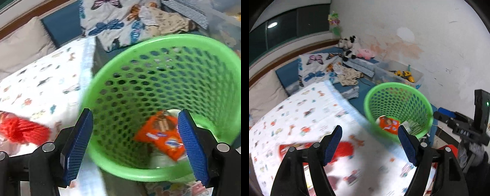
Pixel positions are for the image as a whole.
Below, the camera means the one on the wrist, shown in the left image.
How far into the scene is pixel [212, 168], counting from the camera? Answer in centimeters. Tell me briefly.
Measured from the camera, pixel [212, 168] is 6.9cm away.
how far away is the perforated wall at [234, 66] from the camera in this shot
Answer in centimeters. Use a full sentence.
In this image, the depth of the perforated wall at [234, 66] is roughly 21.0cm.
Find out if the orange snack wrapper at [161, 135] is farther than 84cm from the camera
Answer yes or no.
No
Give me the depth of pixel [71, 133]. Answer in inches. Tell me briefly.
Pixel [71, 133] has a depth from the camera of 3.8in.
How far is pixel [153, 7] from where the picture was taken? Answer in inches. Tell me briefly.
Pixel [153, 7] sits 41.1in from the camera.
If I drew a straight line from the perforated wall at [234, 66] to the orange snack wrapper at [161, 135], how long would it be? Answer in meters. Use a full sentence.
The 3D distance between the perforated wall at [234, 66] and the orange snack wrapper at [161, 135] comes to 0.198m.
